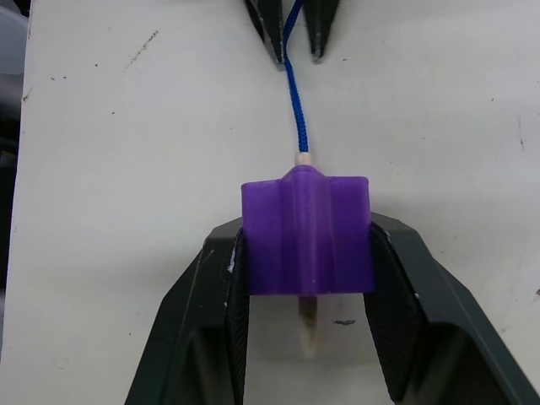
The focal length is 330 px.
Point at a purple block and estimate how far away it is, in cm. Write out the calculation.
Pixel: (306, 218)
Edges: (304, 165), (309, 294)
Span in the image = sqrt((309 - 304)**2 + (294 - 165)**2) = 129 px
Actual span ~ 2.9 cm
Depth = focal length * actual span / span in the image = 330 * 2.9 / 129 = 7.4 cm
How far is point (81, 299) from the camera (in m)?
0.10
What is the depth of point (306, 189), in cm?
7.6
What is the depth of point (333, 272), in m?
0.08
